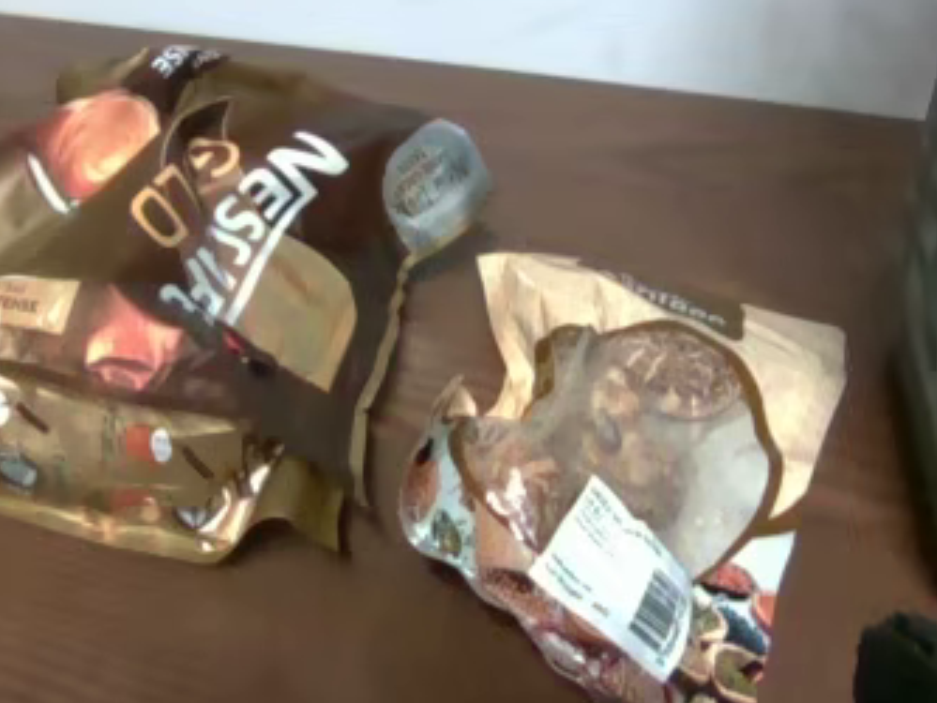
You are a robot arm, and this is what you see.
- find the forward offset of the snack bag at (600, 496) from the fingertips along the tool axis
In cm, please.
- 15.7 cm
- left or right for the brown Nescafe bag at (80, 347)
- left
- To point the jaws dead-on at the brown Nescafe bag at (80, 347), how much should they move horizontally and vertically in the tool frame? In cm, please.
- left by 9.5 cm and down by 4.9 cm
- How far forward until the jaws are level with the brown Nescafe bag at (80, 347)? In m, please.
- 0.171 m
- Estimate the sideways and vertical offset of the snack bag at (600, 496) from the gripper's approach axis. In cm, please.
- right by 6.1 cm and down by 9.2 cm
